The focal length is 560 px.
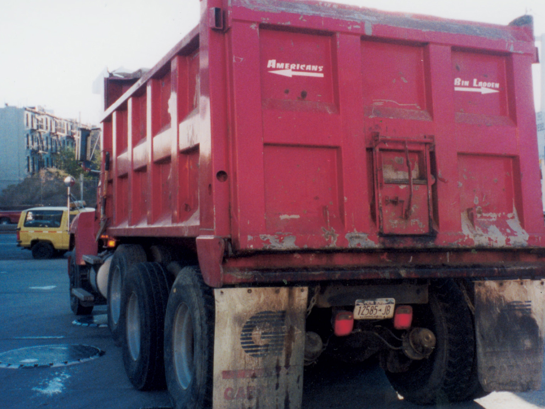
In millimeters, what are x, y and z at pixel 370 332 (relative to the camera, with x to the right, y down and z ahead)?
(731, 955, 4174)

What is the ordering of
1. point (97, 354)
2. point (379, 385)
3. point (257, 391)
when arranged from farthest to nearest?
1. point (97, 354)
2. point (379, 385)
3. point (257, 391)

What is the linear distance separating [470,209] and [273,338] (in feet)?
5.55

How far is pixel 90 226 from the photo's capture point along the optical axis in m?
8.28

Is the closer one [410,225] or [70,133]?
[410,225]

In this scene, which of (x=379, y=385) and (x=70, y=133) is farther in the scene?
(x=70, y=133)

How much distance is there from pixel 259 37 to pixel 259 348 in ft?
6.48

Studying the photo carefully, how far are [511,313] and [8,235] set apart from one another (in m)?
33.2

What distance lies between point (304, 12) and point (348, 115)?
2.43 ft

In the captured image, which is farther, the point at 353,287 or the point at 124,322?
the point at 124,322

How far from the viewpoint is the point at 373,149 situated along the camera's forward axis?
3.75 m

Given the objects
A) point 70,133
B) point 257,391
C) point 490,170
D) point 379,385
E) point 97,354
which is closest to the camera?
point 257,391

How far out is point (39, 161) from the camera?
68156mm

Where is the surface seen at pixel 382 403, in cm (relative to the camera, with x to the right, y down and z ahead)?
(91, 164, 463)

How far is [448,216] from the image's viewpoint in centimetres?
385

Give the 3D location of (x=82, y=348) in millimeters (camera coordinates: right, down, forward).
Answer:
(-2258, 1707, 6666)

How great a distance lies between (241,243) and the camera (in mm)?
3347

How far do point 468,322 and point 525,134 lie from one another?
1472mm

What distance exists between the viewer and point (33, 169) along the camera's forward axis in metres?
66.7

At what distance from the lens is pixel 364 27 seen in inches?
152

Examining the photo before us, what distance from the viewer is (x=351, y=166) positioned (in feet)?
12.0

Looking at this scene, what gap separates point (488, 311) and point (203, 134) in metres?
2.35

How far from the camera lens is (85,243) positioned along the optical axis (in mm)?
8334
